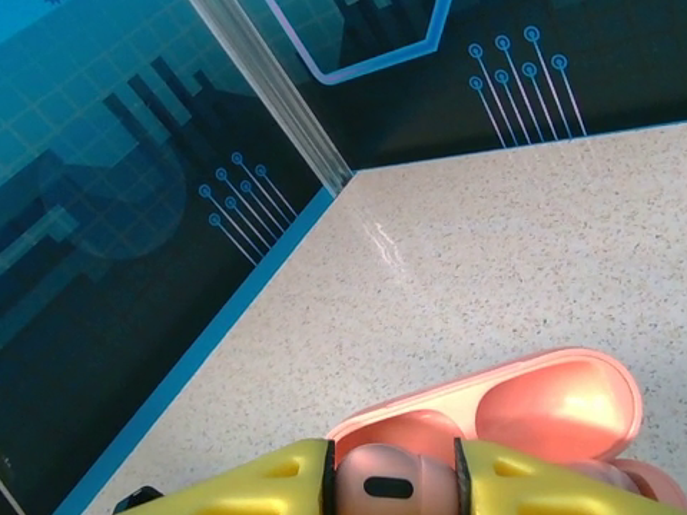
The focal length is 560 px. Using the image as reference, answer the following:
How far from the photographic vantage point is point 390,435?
0.335 ft

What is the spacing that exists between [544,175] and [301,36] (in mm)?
403

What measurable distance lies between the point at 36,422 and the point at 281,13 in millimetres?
607

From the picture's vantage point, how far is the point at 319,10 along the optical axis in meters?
0.74

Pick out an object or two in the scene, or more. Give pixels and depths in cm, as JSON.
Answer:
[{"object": "open lid", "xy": [558, 408], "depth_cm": 9.6}, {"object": "salmon-red earbud", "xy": [390, 491], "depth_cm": 8.0}]

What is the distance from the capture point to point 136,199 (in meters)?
0.76

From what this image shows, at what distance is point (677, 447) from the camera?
323mm

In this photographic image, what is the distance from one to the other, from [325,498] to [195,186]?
77.6 cm

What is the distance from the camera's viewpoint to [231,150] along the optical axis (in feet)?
2.79

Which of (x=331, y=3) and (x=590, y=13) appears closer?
(x=590, y=13)

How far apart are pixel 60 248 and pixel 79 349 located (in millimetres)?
126

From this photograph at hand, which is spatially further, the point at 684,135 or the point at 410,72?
the point at 410,72

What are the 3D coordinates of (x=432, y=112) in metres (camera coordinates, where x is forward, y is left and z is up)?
(0.761, -0.123, 0.199)

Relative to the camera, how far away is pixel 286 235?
35.30 inches

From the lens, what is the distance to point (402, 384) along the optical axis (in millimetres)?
498

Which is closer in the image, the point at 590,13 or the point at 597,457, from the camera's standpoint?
the point at 597,457

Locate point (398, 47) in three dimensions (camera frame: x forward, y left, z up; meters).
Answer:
(0.713, -0.071, 0.268)

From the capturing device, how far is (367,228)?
0.75 meters
